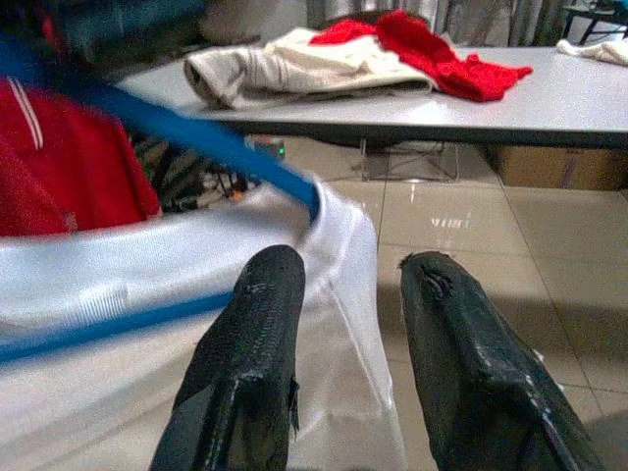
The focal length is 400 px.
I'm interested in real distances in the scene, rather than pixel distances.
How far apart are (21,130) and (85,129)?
69mm

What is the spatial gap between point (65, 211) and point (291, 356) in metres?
0.56

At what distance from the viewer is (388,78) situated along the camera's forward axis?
60.0cm

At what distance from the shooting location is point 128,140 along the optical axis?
53.9cm

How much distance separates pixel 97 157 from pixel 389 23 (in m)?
0.52

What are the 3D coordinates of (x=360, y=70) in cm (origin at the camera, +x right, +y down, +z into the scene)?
(7.1, -26.1, 61.4)

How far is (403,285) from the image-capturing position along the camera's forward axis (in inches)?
4.03

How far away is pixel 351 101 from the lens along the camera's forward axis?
59.3 cm

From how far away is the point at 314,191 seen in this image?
16.5 cm

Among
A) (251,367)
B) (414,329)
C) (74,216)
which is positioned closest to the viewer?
(251,367)

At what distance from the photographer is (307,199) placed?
6.41 inches

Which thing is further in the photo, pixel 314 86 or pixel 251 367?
pixel 314 86

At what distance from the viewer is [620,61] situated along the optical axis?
30.32 inches

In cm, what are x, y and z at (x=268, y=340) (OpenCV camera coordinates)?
(-0.8, 1.7, 6.5)

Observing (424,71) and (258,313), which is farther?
(424,71)

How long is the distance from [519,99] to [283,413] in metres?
0.63

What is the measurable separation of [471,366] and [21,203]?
18.28 inches

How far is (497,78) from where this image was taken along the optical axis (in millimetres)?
641

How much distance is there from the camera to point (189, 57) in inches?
20.33

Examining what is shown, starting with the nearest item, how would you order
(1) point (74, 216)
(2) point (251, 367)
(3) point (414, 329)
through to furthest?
(2) point (251, 367) → (3) point (414, 329) → (1) point (74, 216)

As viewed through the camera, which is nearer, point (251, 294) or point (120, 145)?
point (251, 294)

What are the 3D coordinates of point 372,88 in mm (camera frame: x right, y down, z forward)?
(90, -233, 618)

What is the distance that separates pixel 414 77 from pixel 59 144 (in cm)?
50.5
